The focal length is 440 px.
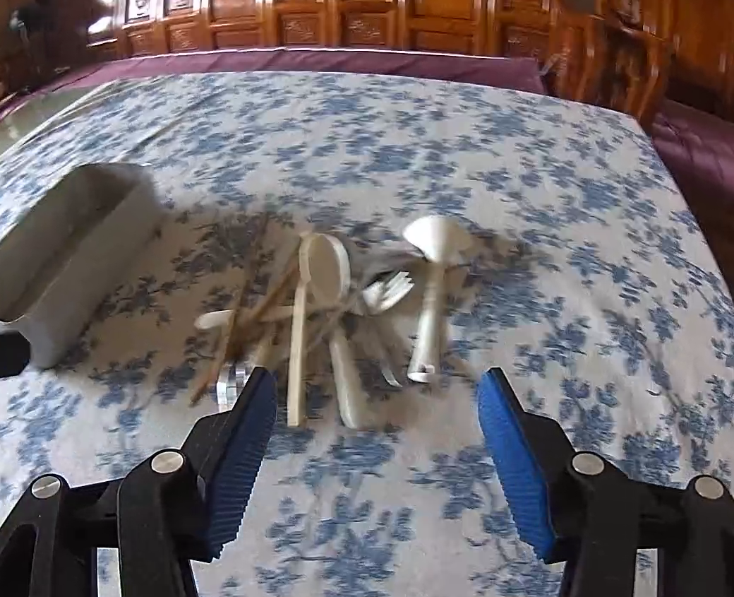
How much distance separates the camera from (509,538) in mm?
196

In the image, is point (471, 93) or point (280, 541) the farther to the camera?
point (471, 93)

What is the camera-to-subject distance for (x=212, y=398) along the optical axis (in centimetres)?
25.9

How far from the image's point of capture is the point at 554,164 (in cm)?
44.8

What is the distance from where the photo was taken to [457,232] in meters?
0.331

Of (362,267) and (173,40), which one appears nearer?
(362,267)

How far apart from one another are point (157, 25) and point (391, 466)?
1734 millimetres

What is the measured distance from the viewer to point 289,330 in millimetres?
295

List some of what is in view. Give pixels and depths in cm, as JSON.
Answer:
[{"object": "bin", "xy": [77, 259], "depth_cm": 27.6}, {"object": "utensils", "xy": [344, 364], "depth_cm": 26.8}, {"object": "white scoop", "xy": [430, 287], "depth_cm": 31.6}]

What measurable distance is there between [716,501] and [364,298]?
27.2 cm

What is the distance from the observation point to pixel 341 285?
0.315 m

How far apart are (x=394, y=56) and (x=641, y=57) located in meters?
0.673

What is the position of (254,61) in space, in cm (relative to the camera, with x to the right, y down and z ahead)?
(-33.4, -68.4, 110.2)

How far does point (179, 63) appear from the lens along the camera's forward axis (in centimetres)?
117.7

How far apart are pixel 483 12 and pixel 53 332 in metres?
1.279

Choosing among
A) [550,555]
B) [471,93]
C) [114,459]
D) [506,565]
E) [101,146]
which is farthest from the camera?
[471,93]

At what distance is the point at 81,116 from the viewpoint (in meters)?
0.630

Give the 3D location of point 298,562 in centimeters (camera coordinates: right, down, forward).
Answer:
(-3.5, 13.5, 19.2)
